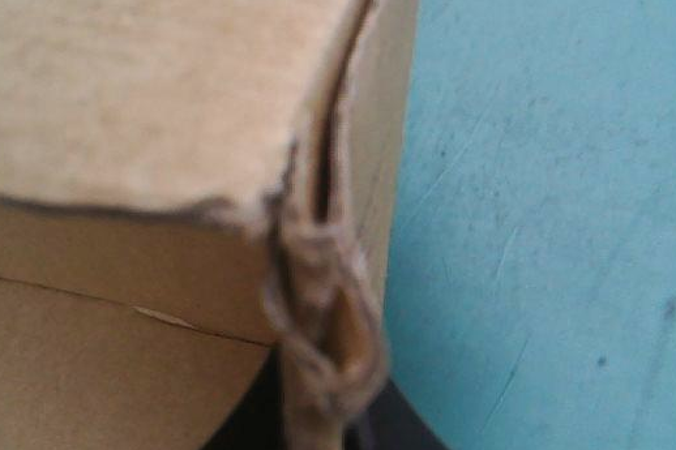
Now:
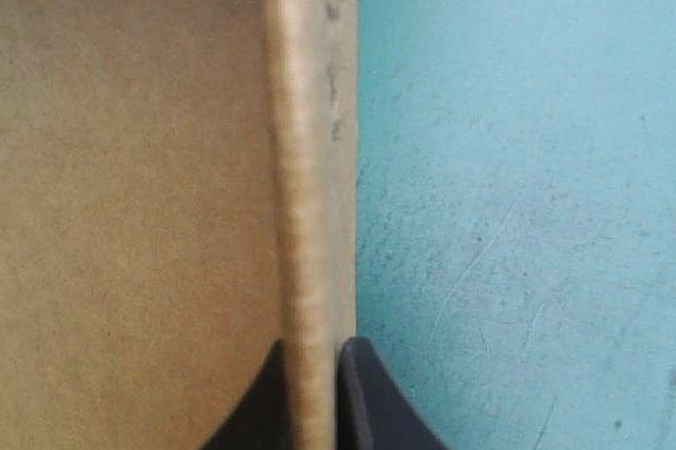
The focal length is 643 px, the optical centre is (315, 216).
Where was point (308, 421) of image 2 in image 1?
moved
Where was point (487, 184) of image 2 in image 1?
[456, 89]
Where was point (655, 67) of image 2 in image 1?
out of view
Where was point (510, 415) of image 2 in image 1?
[479, 355]
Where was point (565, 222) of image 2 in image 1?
[546, 131]
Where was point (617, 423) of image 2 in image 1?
[601, 360]
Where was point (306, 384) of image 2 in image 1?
moved
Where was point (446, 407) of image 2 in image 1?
[406, 348]
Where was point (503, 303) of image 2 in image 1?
[472, 228]
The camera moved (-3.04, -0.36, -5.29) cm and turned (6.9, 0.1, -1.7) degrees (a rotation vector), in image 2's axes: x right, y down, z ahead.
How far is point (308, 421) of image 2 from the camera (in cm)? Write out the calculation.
Match in image 1: it moved, so can't triangulate
Depth ≈ 8.9 cm
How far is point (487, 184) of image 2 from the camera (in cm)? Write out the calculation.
Match in image 1: (456, 89)
Lens distortion: small
Corrected for the turn = (456, 89) rotated by (-6.9, -0.1, 1.7) degrees = (455, 172)
Parallax in x = 455 - 487 = -32 px
Pixels from centre = 455 - 315 = 140 px
Depth = (focal length × move right - pixels from centre × move ahead) / parallax = (643 × (-3.04) - 140 × (-5.29)) / (-32) = (-1954.72 - (-740.6)) / (-32) = -1214.12 / (-32) = 37.9 cm
